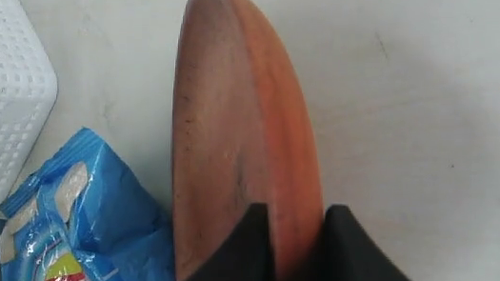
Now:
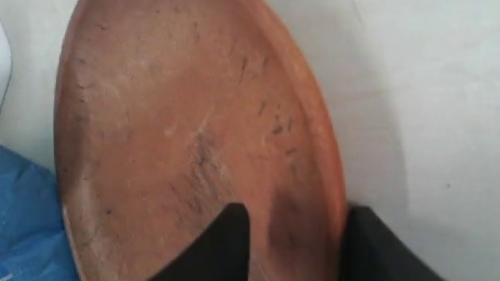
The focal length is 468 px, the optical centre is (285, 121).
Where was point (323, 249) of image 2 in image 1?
moved
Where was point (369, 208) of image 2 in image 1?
on the gripper
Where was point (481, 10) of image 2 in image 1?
[469, 48]
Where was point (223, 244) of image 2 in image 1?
on the gripper
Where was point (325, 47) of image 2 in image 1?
[358, 73]
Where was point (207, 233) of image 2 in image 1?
on the gripper
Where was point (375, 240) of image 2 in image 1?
on the gripper
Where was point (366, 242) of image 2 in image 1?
on the gripper
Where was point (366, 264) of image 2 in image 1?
on the gripper
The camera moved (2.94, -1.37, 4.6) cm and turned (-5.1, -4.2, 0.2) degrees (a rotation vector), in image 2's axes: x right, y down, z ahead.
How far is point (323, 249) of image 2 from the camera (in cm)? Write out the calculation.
Match in image 1: it moved, so can't triangulate
Estimated depth ≈ 11.8 cm
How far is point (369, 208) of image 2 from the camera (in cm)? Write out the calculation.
Match in image 1: it moves with the camera, so can't triangulate
Estimated depth ≈ 11.6 cm
